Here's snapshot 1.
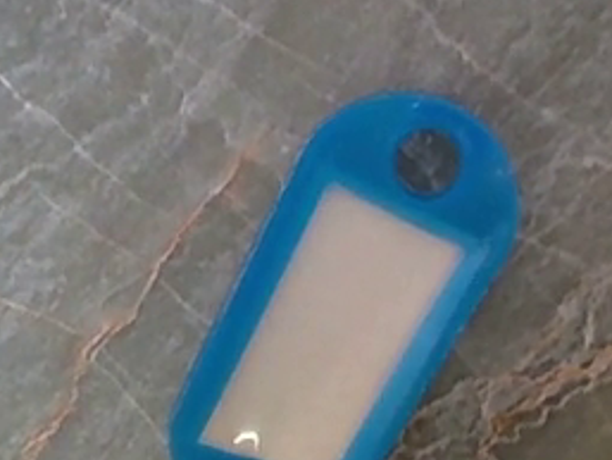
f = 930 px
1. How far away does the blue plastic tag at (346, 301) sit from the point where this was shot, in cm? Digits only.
9.0
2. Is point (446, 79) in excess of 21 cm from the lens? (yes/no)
No.
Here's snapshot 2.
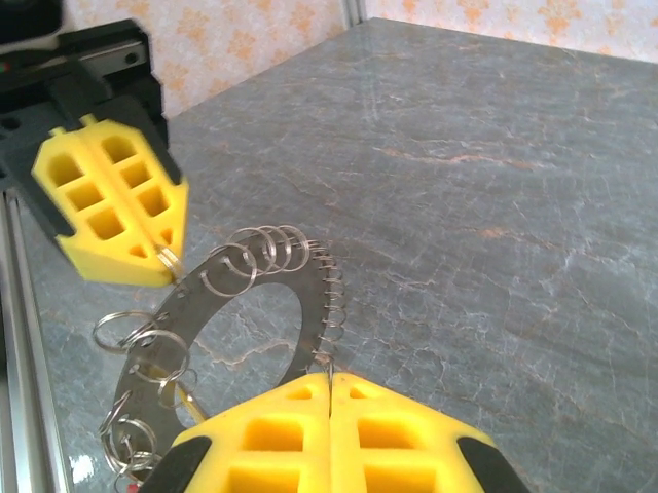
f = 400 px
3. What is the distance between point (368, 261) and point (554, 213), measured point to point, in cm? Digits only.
16.5
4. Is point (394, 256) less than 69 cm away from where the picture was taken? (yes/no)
Yes.
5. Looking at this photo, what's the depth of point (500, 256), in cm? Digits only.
32.2
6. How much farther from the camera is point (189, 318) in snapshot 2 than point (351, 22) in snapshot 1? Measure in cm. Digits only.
7.9
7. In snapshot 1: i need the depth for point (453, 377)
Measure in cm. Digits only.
9.2
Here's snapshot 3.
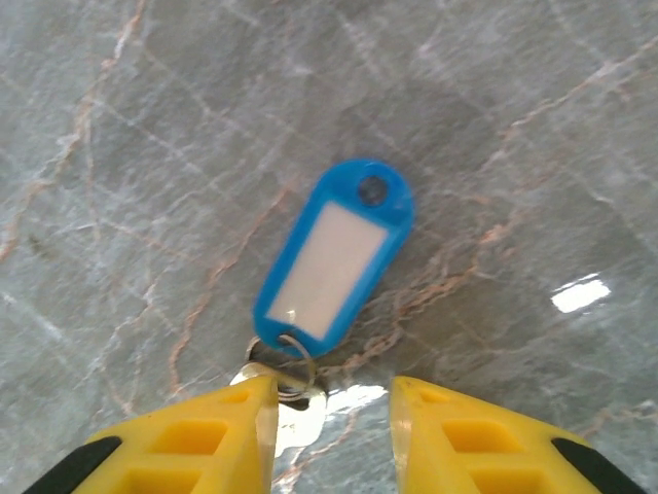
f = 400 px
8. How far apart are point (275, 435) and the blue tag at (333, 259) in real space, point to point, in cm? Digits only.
4.3
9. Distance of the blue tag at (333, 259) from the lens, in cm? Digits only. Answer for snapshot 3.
8.5
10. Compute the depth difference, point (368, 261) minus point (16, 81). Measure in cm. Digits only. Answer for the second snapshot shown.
20.2
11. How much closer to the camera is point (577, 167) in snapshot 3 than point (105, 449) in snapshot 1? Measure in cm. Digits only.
2.9
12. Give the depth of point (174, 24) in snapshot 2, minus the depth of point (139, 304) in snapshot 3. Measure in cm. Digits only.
56.5
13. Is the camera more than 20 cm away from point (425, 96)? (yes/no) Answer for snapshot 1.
No.
